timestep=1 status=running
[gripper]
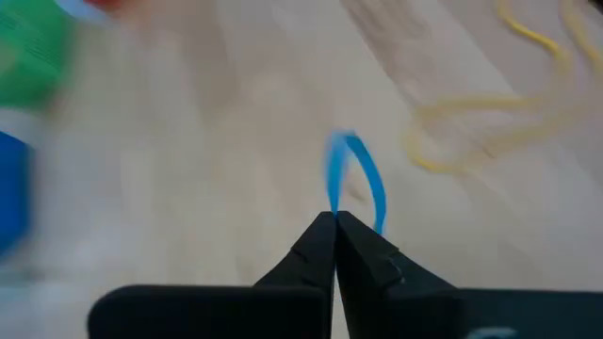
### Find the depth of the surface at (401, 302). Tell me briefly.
Its depth is about 5.0 cm.

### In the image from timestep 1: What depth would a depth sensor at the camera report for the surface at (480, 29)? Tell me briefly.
16.9 cm or so.

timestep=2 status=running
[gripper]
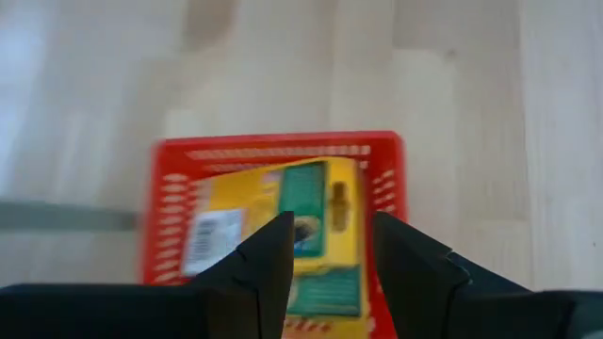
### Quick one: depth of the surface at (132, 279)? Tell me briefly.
Depth: 23.6 cm.

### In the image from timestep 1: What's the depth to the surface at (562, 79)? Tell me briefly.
Maybe 14.6 cm.

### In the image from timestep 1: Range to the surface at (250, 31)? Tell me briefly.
Approximately 25.3 cm.

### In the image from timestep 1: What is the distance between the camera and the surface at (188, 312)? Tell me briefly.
3.5 cm.

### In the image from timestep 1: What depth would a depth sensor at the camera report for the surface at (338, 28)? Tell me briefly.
21.3 cm or so.

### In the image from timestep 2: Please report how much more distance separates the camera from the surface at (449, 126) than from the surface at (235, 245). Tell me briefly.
About 3.4 cm.

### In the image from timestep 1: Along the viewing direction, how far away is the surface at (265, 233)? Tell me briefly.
It's roughly 20.0 cm from the lens.

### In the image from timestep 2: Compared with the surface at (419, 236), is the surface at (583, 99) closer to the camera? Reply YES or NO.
NO.

